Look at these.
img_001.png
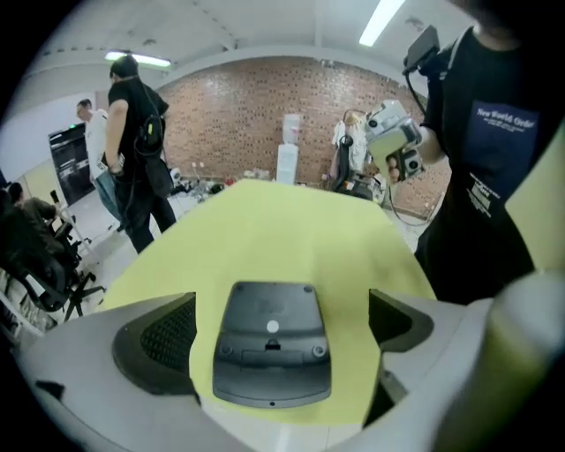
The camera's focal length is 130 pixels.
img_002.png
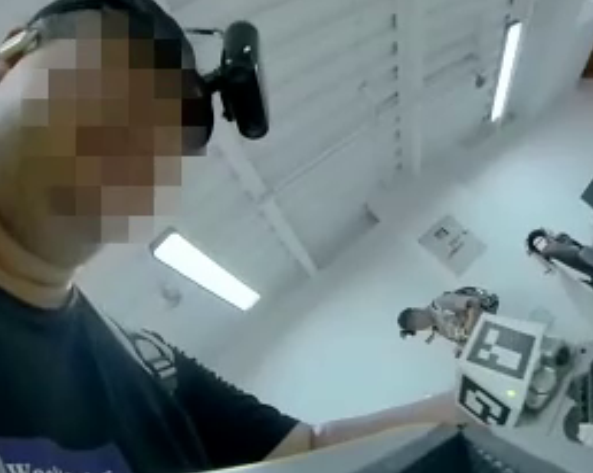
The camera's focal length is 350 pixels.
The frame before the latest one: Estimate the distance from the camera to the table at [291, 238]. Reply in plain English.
Somewhere near 0.28 m.
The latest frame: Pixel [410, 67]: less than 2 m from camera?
No
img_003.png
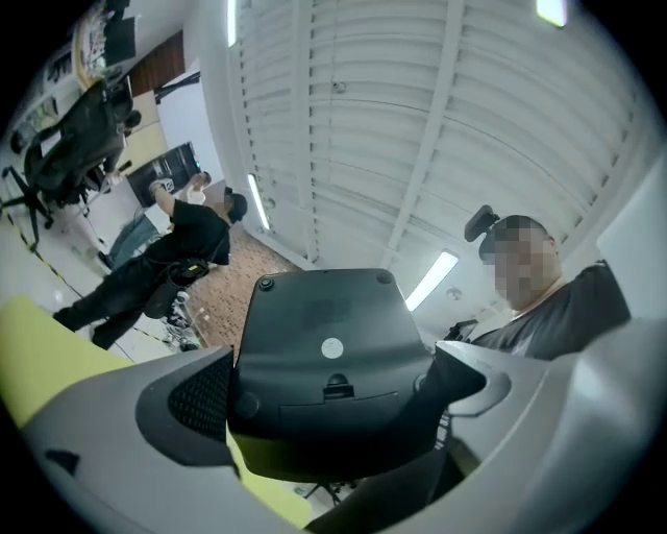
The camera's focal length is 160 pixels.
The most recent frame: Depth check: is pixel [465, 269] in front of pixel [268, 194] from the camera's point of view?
Yes
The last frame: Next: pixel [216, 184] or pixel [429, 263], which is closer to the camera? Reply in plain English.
Pixel [429, 263] is closer.
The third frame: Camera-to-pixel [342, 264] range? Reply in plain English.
Somewhere near 3.09 m.
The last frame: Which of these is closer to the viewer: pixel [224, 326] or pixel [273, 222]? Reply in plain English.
Pretty sure it's pixel [224, 326].
